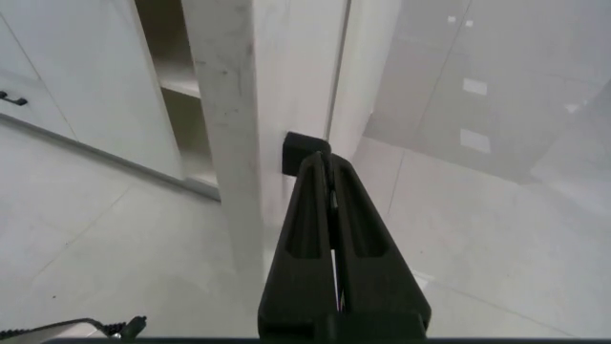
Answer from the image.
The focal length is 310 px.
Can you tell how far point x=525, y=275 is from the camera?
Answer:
79.8 cm
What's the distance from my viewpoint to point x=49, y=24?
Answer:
65.5 cm
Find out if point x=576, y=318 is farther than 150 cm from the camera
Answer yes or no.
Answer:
no
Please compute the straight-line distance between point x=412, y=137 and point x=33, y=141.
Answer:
132.4 cm
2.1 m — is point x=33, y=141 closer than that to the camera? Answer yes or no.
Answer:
yes
